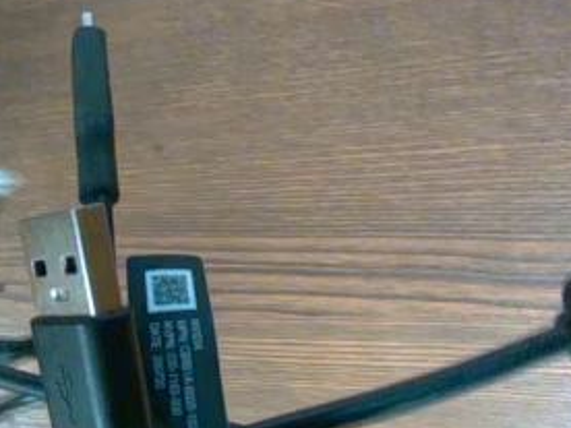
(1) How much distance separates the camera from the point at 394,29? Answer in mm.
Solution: 318 mm.
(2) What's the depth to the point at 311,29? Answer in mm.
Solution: 325 mm.
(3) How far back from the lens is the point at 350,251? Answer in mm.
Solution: 320 mm.
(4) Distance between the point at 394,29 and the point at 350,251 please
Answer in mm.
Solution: 99 mm.
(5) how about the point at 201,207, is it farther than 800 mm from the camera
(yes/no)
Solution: No.
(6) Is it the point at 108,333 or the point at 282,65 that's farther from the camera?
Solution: The point at 282,65.
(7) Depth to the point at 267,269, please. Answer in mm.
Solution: 328 mm.
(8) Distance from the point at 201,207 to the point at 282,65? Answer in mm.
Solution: 77 mm.
